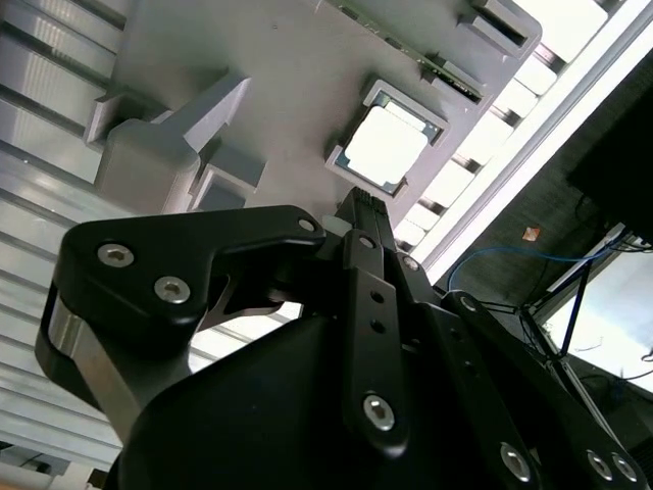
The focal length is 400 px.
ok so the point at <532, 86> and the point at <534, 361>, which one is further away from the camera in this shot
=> point at <532, 86>
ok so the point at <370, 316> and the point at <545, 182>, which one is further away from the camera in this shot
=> point at <545, 182>
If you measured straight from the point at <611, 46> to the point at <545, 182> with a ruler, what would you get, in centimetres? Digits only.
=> 107.9
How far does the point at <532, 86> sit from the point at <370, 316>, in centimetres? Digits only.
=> 24.3
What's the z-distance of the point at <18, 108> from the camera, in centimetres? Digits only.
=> 26.7
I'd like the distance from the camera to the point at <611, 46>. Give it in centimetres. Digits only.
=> 24.8
